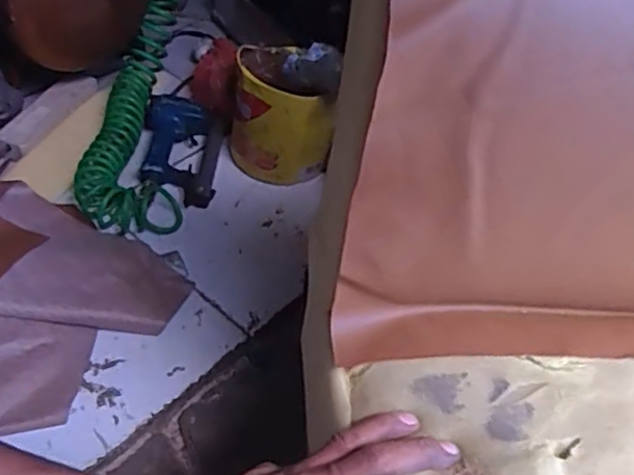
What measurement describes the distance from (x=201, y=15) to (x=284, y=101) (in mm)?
537

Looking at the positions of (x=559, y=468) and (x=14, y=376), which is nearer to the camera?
(x=559, y=468)

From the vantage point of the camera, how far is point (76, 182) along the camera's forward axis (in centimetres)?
87.4

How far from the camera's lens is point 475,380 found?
47.5cm

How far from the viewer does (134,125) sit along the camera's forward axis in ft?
3.178

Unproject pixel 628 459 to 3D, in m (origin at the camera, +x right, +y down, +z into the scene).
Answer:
(0.180, 0.129, 0.437)

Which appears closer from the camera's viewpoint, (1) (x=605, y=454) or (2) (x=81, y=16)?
(1) (x=605, y=454)

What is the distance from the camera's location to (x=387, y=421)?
17.85 inches

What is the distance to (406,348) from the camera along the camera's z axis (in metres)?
0.501

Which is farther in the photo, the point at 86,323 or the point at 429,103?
the point at 86,323

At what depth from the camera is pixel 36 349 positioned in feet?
2.347

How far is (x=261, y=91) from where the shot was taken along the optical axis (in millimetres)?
904

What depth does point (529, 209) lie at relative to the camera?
45.9 centimetres

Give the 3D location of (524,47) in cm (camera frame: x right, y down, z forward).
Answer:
(11.6, -10.9, 39.7)

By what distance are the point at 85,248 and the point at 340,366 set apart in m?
0.433

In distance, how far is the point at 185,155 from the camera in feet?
3.260

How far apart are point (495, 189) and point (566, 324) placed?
13.1 cm

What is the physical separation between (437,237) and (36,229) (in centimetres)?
58.6

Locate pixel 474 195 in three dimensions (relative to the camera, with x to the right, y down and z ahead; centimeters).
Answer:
(9.9, -2.8, 44.9)

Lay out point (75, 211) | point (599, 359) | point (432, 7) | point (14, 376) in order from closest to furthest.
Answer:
1. point (432, 7)
2. point (599, 359)
3. point (14, 376)
4. point (75, 211)

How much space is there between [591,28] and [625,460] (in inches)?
9.97

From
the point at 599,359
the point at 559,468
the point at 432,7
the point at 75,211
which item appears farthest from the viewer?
the point at 75,211

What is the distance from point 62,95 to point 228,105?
0.845ft
